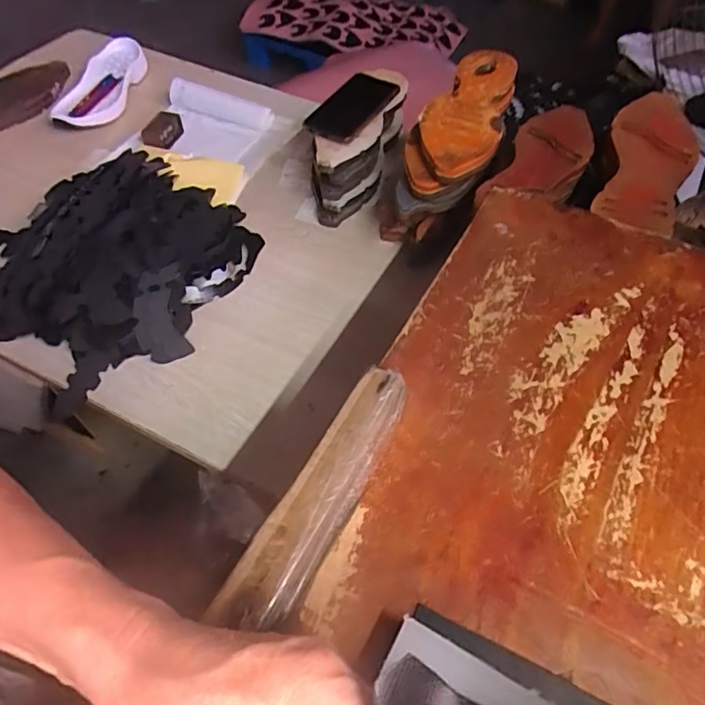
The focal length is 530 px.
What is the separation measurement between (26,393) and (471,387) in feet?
3.304

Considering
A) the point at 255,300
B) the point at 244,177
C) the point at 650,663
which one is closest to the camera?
the point at 650,663

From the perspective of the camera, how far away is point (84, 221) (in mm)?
664

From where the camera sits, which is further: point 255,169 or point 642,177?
point 255,169

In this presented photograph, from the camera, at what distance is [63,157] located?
86.8 cm

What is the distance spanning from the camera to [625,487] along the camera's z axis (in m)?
0.372

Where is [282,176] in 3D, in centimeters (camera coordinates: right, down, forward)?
(-11.7, -29.6, 88.6)

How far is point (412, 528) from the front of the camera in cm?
36.0

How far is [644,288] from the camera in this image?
473 mm

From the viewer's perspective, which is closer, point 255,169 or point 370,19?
point 255,169

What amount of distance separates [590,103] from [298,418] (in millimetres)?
1351

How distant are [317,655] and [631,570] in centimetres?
23.3

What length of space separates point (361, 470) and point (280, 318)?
1.213 ft

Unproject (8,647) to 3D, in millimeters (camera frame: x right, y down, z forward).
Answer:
(-157, 134, 244)

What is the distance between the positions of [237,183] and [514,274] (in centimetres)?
51.5

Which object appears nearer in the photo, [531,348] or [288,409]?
[531,348]

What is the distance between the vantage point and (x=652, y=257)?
0.495 meters

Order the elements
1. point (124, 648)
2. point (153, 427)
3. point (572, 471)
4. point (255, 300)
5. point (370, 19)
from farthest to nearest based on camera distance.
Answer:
point (370, 19) → point (255, 300) → point (153, 427) → point (572, 471) → point (124, 648)

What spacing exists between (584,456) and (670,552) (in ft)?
0.258

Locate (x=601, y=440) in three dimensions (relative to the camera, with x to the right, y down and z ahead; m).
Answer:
(0.186, 0.066, 0.392)

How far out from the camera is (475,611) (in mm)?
329

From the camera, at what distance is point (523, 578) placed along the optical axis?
0.340 metres

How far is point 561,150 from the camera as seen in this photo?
690mm
